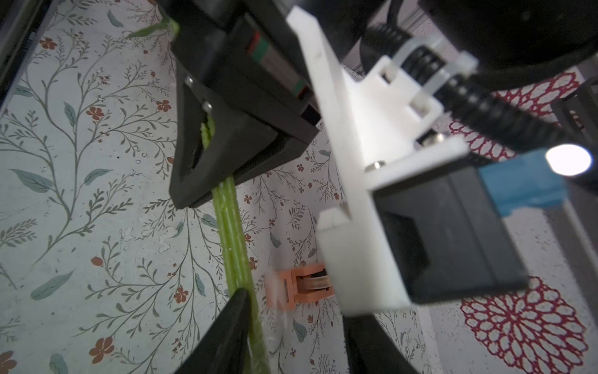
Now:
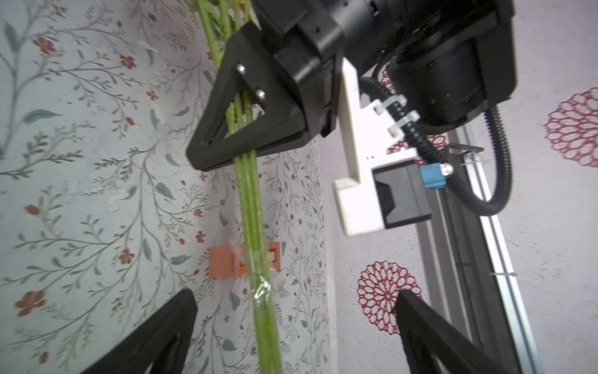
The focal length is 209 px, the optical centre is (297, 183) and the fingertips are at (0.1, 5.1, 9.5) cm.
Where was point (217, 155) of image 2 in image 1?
[192, 191]
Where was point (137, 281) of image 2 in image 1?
[194, 319]
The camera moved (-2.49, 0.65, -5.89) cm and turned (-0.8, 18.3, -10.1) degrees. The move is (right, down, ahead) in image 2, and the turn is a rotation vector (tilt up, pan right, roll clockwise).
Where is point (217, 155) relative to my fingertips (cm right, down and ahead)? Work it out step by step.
Same point in image 1: (192, 191)
Lens distortion: small
Corrected for the turn = (192, 191) rotated by (0.8, -18.3, 10.1) degrees = (89, 159)
Parallax in x = 89 - 217 = -128 px
Pixels from centre = 89 - 297 = -208 px
Depth = (focal length × move right - pixels from centre × move ahead) / parallax = (209 × (-2.49) - (-208) × (-5.89)) / (-128) = (-520.41 - 1225.12) / (-128) = -1745.53 / (-128) = 13.6 cm
Right of the camera = (x - centre x) × depth / focal length = (217 - 297) × 13.6 / 209 = -5.2 cm
Down from the camera = (y - centre y) × depth / focal length = (155 - 183) × 13.6 / 209 = -1.8 cm
From the fingertips = (right, down, depth) - fingertips = (-5.2, -1.8, 13.6) - (0.1, 5.1, 9.5) = (-5.3, -6.9, 4.1) cm
Would the fingertips close on that exact spot? no
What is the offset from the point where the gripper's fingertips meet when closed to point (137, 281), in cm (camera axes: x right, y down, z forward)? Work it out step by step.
Same point in image 1: (194, 319)
Lens distortion: small
Corrected for the turn = (194, 319) rotated by (0.8, -18.3, 10.1) degrees = (62, 320)
Parallax in x = 62 - 137 = -75 px
Pixels from centre = 62 - 297 = -235 px
Depth = (focal length × move right - pixels from centre × move ahead) / parallax = (209 × (-2.49) - (-235) × (-5.89)) / (-75) = (-520.41 - 1384.15) / (-75) = -1904.56 / (-75) = 25.4 cm
Right of the camera ≈ -19.5 cm
Down from the camera ≈ 11.1 cm
From the fingertips = (right, down, depth) - fingertips = (-19.5, 11.1, 25.4) - (0.1, 5.1, 9.5) = (-19.6, 6.0, 15.9) cm
Would the fingertips close on that exact spot? no
